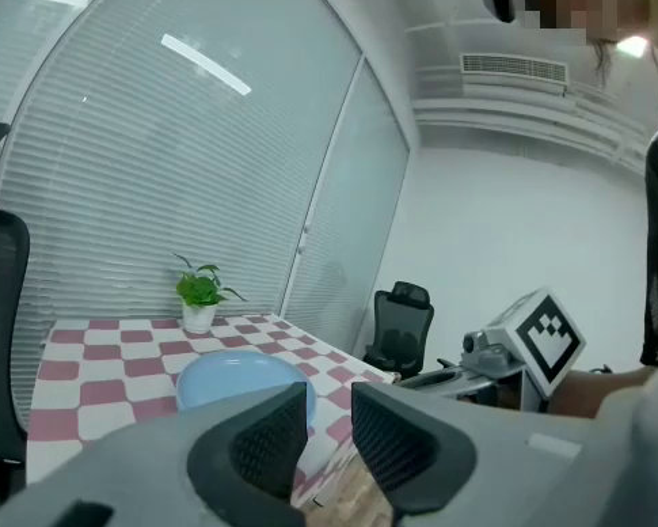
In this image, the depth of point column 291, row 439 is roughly 0.083 meters.
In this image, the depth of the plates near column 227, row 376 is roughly 0.358 meters.
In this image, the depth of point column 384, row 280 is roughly 1.916 meters.
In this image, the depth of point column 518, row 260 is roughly 1.419 meters.
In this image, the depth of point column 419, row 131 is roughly 2.017 meters.
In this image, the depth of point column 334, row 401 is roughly 0.408 meters.
